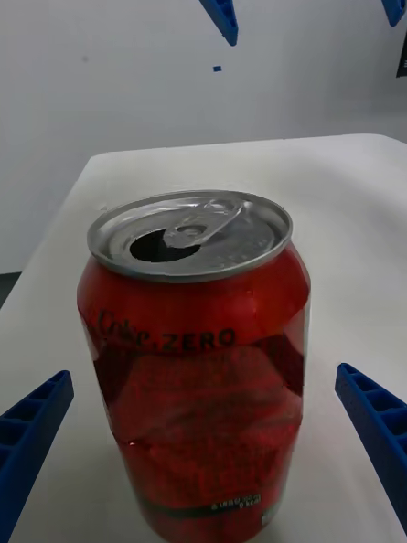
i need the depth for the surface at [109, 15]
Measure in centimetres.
approximately 124.0 centimetres
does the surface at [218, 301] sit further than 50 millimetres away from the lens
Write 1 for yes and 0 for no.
1
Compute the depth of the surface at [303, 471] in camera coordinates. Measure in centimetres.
approximately 15.8 centimetres
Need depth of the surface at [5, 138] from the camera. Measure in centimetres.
approximately 140.2 centimetres
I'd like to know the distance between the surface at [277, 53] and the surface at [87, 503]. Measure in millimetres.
approximately 1564 millimetres
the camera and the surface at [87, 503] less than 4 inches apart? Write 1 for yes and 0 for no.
0
